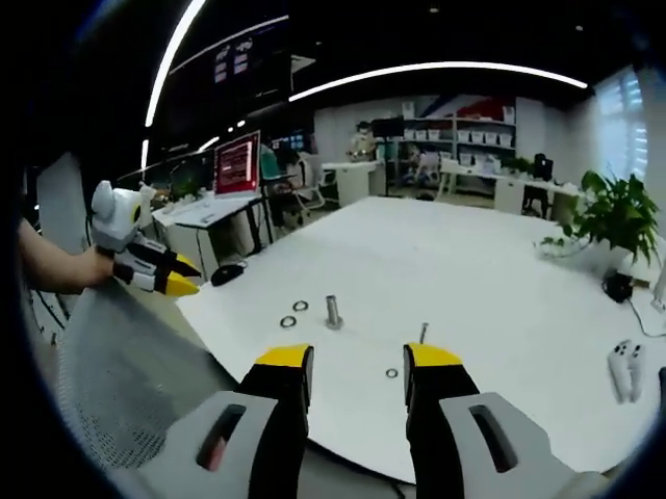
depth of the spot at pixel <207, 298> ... 20.0 inches
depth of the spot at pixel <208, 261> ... 75.1 inches
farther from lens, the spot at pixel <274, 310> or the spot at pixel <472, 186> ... the spot at pixel <472, 186>
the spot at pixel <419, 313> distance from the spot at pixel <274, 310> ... 12.3 inches
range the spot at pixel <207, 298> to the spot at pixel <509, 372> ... 27.7 inches
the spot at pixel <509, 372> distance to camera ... 9.6 inches
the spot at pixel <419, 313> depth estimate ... 16.2 inches
